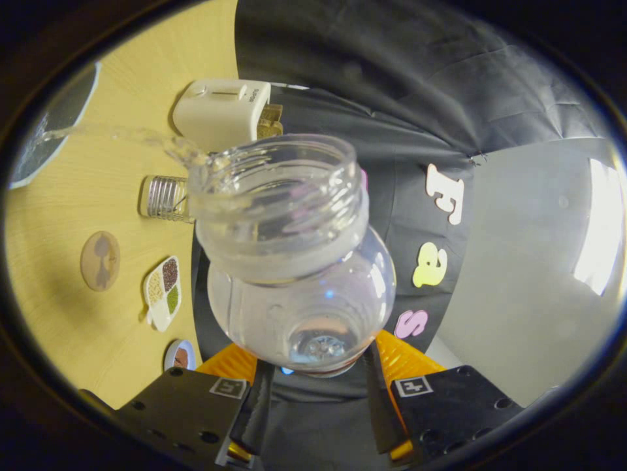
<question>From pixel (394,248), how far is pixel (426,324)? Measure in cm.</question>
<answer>Roughly 60.9cm</answer>
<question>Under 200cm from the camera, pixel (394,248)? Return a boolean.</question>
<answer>True</answer>
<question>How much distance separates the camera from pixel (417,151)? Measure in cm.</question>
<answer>Roughly 101.8cm</answer>
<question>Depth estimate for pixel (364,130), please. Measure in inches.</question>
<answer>Roughly 35.8in</answer>
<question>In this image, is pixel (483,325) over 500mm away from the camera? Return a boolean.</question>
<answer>True</answer>
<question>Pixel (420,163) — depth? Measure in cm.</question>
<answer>Roughly 102.1cm</answer>
